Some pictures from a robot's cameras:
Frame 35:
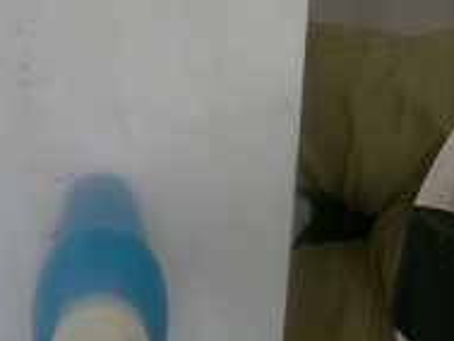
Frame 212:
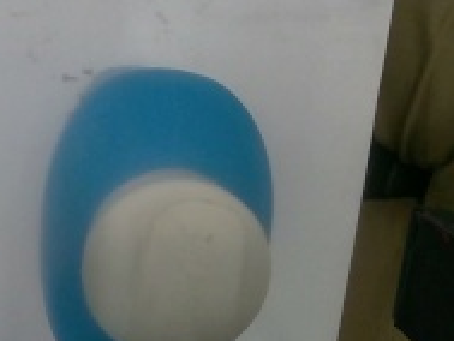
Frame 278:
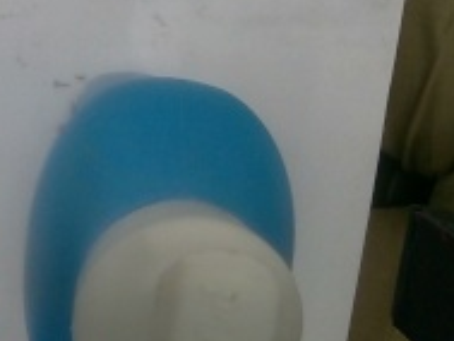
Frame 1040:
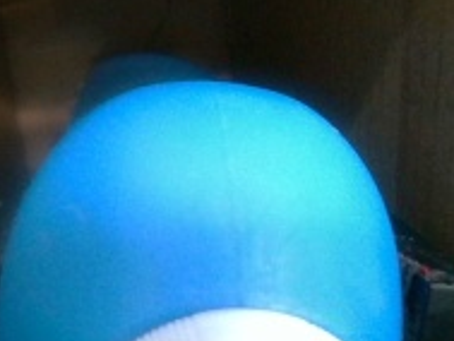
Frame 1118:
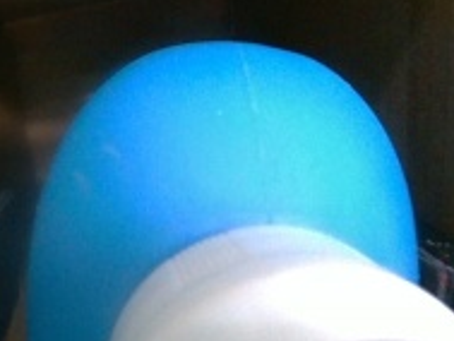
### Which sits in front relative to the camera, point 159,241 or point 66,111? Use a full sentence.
Of point 159,241 and point 66,111, nearest the camera position is point 159,241.

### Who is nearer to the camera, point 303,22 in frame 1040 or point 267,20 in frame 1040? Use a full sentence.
The nearer to the camera, of point 303,22 in frame 1040 and point 267,20 in frame 1040, is point 303,22 in frame 1040.

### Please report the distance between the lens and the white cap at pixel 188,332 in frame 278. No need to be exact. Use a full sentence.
Looking through the camera, the white cap at pixel 188,332 in frame 278 is about 6 cm away.

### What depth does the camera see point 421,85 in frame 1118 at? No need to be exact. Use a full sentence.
Looking through the camera, point 421,85 in frame 1118 is about 9 cm away.

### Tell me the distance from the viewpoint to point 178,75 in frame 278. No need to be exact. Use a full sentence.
The picture puts point 178,75 in frame 278 at a depth of 25 cm.

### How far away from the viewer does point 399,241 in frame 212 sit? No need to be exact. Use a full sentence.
The estimated depth of point 399,241 in frame 212 from the camera is 47 cm.

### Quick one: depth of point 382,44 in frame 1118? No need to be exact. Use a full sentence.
Seen from the camera, point 382,44 in frame 1118 lies at a depth of 11 cm.

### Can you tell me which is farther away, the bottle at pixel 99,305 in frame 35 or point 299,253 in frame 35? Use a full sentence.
Comparing how far the bottle at pixel 99,305 in frame 35 and point 299,253 in frame 35 are from the camera, the farther is point 299,253 in frame 35.

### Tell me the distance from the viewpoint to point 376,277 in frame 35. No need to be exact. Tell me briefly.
The depth of point 376,277 in frame 35 is 54 cm.

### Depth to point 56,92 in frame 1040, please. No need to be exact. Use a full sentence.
Along the camera's viewing axis, point 56,92 in frame 1040 is 21 cm out.

